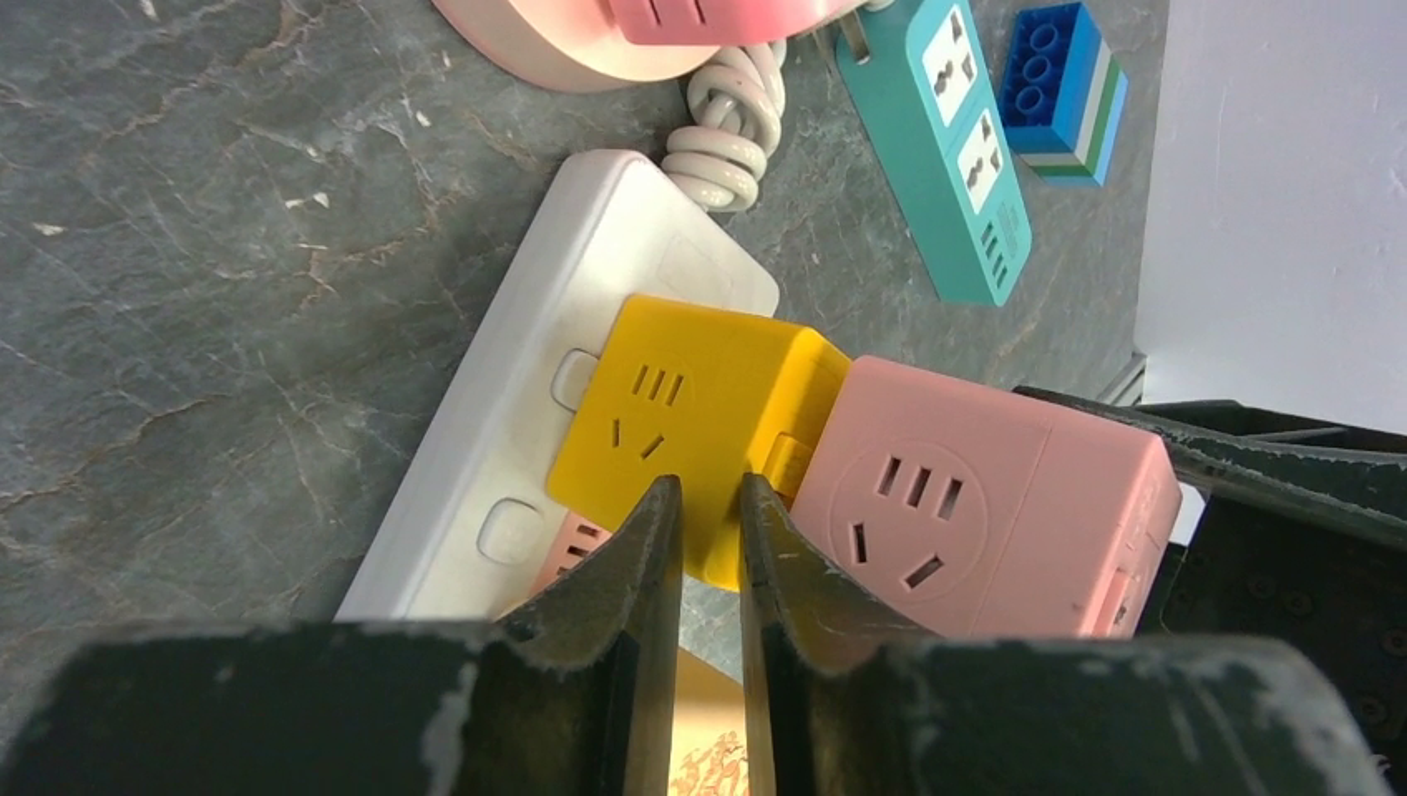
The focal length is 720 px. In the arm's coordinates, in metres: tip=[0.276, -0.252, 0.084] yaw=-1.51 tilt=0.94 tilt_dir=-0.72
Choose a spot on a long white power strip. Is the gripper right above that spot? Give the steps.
Long white power strip: at (498, 446)
Where the gripper would land: (603, 449)
Error right in the image ≈ -0.018 m
Error up in the image ≈ 0.001 m
Image right, in the arm's axes = (cos(yaw), sin(yaw)) = (cos(-1.51), sin(-1.51)) = (0.061, -0.998)
Image up, in the arm's axes = (-sin(yaw), cos(yaw)) = (0.998, 0.061)
Move = error right · image right + error up · image up = -0.018 · (0.061, -0.998) + 0.001 · (0.998, 0.061) = (0.000, 0.018) m
New position = tip + move = (0.276, -0.252) + (0.000, 0.018) = (0.276, -0.234) m
Length of the move = √(0.000² + 0.018²) = 0.018 m
Lined up (within 0.02 m)? 0.018 < 0.02, so yes
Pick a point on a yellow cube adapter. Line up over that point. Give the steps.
Yellow cube adapter: at (689, 417)
Where the gripper would land: (603, 449)
Error right in the image ≈ 0.010 m
Error up in the image ≈ 0.010 m
Image right, in the arm's axes = (cos(yaw), sin(yaw)) = (cos(-1.51), sin(-1.51)) = (0.061, -0.998)
Image up, in the arm's axes = (-sin(yaw), cos(yaw)) = (0.998, 0.061)
Move = error right · image right + error up · image up = 0.010 · (0.061, -0.998) + 0.010 · (0.998, 0.061) = (0.011, -0.009) m
New position = tip + move = (0.276, -0.252) + (0.011, -0.009) = (0.287, -0.261) m
Length of the move = √(0.011² + (-0.009)²) = 0.014 m
Lined up before moving (within 0.02 m)? 0.014 < 0.02, so yes
